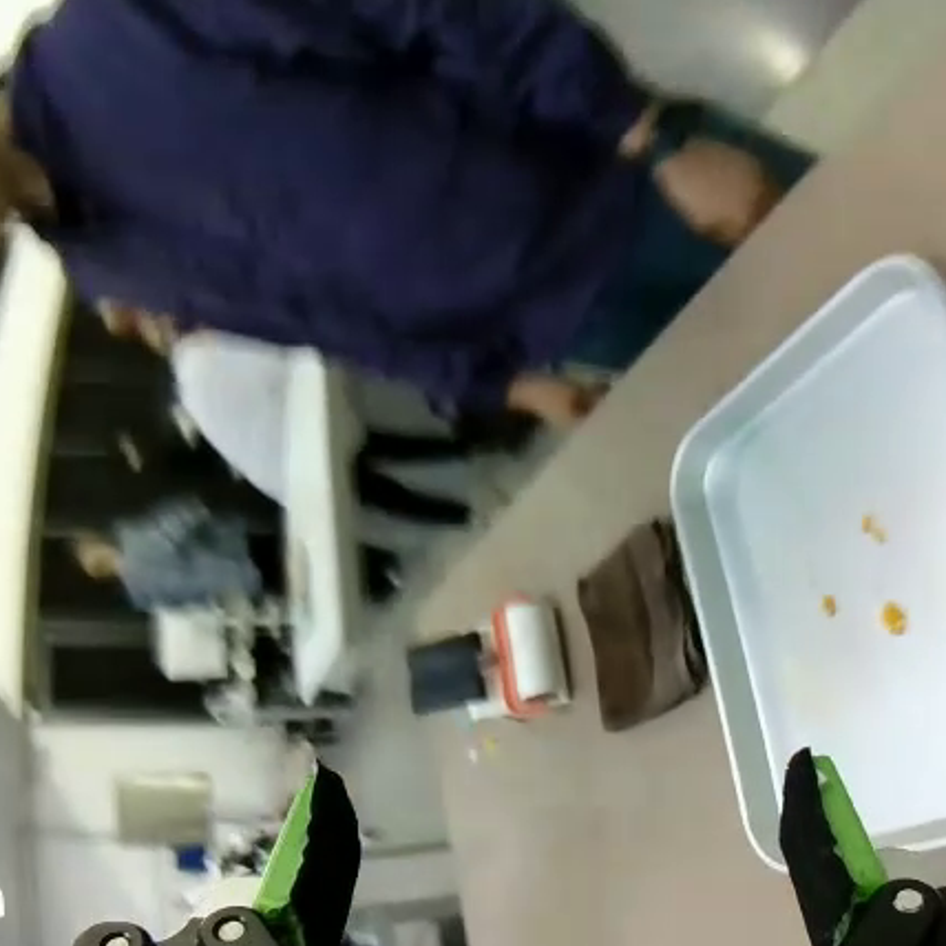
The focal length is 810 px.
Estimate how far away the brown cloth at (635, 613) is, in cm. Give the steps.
Actual size ≈ 16.6 cm
Endpoints: (620, 547), (659, 714)
Size in the image = sqrt((659 - 620)^2 + (714 - 547)^2) = 171 px
Depth = focal length * actual size / size in the image = 810 * 16.6 / 171 = 78.6 cm
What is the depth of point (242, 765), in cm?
580.5
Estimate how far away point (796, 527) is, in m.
0.575
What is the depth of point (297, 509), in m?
2.412
